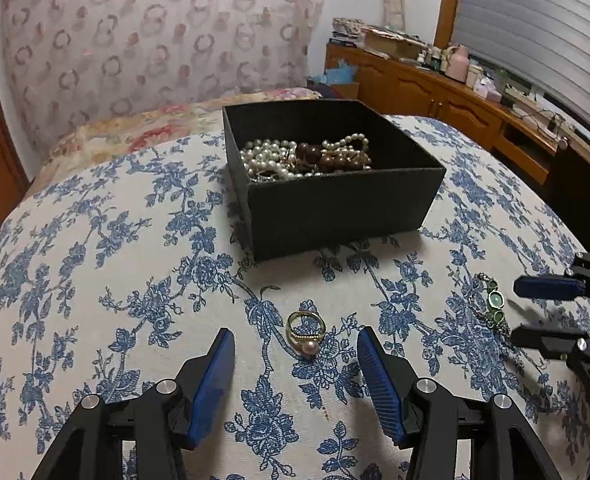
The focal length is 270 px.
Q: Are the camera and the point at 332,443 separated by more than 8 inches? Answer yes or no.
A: No.
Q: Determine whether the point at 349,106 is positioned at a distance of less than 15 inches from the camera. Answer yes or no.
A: Yes.
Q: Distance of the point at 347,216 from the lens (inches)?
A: 6.3
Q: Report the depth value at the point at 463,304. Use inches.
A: 6.0
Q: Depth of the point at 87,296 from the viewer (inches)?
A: 5.4
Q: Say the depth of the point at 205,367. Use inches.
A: 3.3
